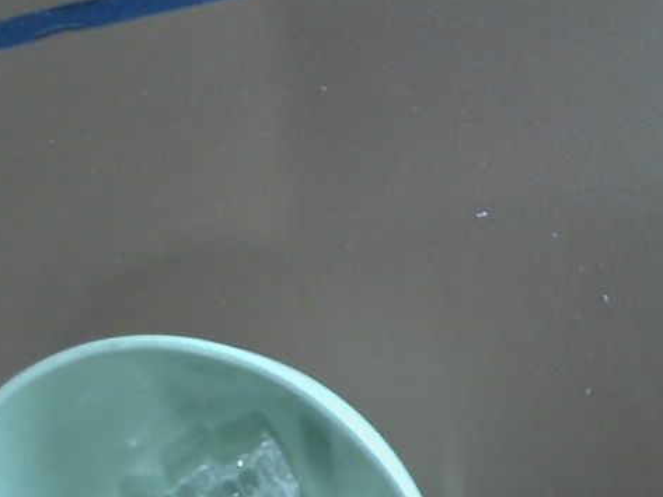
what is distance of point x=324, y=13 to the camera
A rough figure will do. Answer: 197 mm or so.
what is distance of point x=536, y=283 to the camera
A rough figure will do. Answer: 179 mm or so.
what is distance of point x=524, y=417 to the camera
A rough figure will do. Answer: 179 mm or so.
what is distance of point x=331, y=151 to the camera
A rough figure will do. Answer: 195 mm or so.
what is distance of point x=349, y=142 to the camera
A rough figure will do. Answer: 194 mm or so.
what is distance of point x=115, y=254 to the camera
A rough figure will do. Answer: 212 mm or so.
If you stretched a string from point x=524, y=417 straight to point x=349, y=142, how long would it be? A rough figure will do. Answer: About 94 mm apart.
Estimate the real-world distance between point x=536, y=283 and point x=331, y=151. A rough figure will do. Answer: Estimated: 71 mm.
